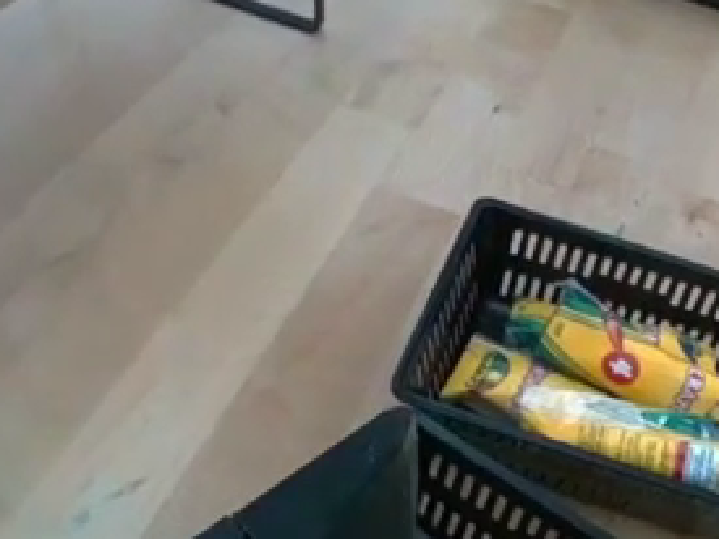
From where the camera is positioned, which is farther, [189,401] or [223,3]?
[223,3]

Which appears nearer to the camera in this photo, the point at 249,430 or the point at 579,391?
the point at 579,391

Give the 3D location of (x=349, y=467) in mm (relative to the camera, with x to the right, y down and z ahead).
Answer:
(-1, 20, 88)

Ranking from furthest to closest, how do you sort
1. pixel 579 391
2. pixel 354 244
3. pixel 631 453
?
1. pixel 354 244
2. pixel 579 391
3. pixel 631 453

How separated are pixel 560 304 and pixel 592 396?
0.147 feet

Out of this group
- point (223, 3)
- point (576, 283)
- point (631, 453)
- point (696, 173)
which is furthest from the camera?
point (223, 3)

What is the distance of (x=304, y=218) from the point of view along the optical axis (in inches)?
17.12

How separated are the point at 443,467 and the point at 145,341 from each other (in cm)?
15.1

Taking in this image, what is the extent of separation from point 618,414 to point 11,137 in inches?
13.28

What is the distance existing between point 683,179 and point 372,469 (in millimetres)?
426

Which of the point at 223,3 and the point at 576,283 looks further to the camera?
the point at 223,3

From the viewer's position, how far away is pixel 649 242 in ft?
1.417

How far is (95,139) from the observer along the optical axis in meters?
0.468

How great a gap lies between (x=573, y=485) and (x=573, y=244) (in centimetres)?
10.7

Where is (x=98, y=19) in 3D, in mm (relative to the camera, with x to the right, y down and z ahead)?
(-150, -147, 537)

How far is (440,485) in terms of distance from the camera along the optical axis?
30.6cm

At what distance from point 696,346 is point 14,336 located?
0.959ft

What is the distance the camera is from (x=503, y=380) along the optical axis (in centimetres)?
33.9

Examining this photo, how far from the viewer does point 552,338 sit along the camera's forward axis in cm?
34.0

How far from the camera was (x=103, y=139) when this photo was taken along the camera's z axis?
469mm

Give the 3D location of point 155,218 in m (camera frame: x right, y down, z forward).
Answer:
(-0.095, -0.024, 0.433)

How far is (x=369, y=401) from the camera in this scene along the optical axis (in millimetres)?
365

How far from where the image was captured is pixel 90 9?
0.544 meters
